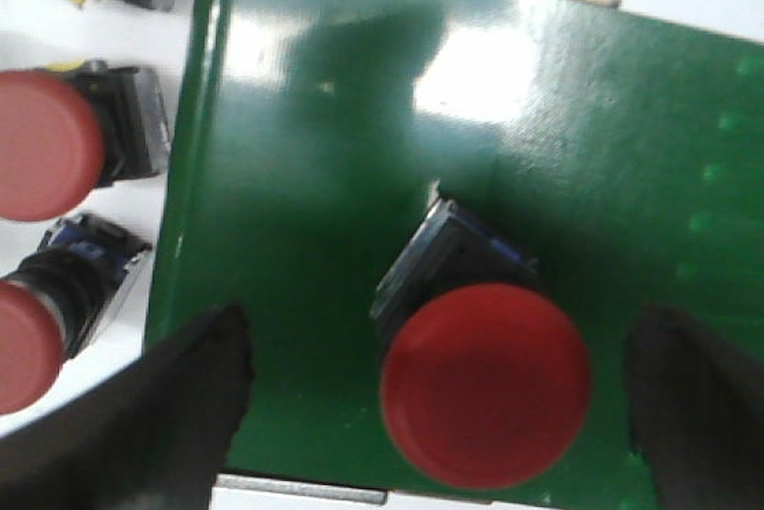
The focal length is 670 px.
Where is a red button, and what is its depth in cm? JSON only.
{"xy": [487, 381], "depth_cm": 14.0}
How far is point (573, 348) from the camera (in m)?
0.145
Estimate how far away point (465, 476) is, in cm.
14.3
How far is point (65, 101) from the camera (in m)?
0.169
